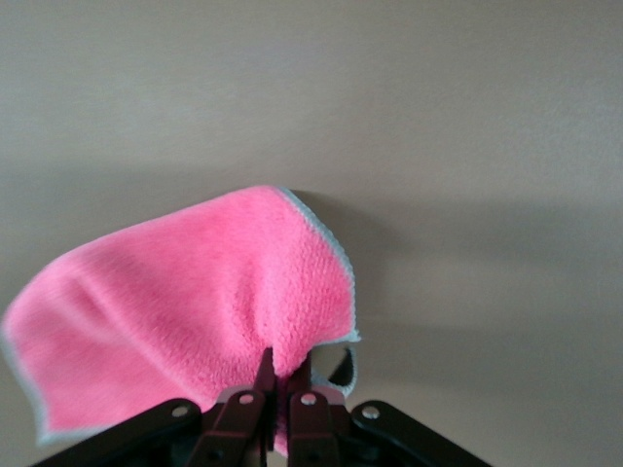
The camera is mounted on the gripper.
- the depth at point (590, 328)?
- Relative to the camera, point (590, 328) sits at a depth of 20.6 centimeters.
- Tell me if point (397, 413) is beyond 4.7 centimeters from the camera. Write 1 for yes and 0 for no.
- 1
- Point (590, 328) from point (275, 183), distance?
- The distance of point (590, 328) from point (275, 183) is about 19.1 centimeters.
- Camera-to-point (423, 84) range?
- Looking through the camera, point (423, 84) is about 19.2 centimeters away.
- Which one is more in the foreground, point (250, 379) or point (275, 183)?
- Of the two, point (250, 379) and point (275, 183), the one nearest the camera is point (250, 379).
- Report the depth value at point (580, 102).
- In camera coordinates, point (580, 102) has a depth of 18.6 centimeters.
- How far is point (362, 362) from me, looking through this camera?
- In camera coordinates, point (362, 362) has a depth of 22.0 centimeters.
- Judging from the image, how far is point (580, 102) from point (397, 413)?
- Point (580, 102) and point (397, 413) are 17.8 centimeters apart.
